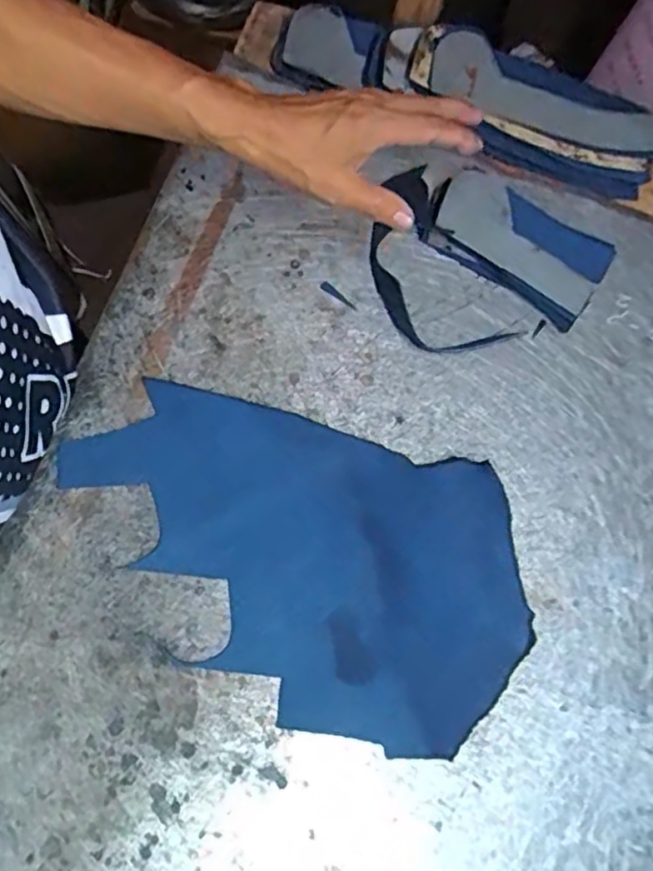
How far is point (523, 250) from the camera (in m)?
0.528
